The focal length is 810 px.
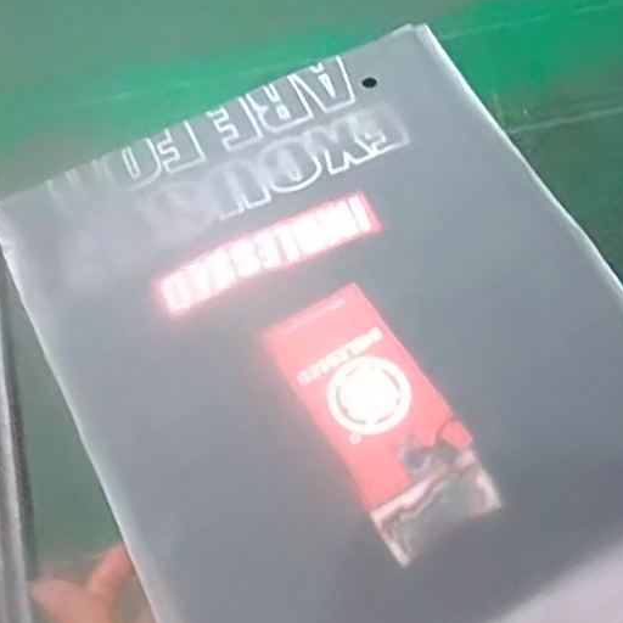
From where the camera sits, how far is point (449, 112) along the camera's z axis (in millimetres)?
401

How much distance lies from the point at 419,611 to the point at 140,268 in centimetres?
19.6

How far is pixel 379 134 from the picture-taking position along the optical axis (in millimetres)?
404

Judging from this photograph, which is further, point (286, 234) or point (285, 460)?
point (286, 234)

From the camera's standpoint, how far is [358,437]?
0.328m

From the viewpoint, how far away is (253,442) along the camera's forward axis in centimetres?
33.8

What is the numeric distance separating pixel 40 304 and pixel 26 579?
15.3 centimetres

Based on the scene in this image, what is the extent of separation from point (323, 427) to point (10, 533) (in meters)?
0.212

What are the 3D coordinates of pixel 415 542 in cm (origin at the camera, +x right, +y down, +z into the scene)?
(4.0, 9.0, 31.1)

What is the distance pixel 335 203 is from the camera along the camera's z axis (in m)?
0.384

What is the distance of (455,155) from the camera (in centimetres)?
39.0

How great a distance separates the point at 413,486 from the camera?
1.035ft

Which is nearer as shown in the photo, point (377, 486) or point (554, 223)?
point (377, 486)

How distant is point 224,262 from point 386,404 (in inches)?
3.95

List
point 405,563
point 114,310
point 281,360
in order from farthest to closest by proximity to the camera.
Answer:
point 114,310 > point 281,360 > point 405,563

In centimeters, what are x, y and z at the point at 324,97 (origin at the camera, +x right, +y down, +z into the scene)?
(0.8, -10.6, 42.0)

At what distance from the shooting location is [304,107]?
0.418m

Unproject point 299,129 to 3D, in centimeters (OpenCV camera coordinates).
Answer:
(-0.4, -8.8, 41.2)

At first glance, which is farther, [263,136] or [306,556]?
[263,136]

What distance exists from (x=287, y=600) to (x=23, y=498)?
0.214 metres

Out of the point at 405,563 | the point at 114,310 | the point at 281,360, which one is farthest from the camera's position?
the point at 114,310

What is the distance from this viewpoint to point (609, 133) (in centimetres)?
51.9

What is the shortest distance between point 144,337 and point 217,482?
75mm
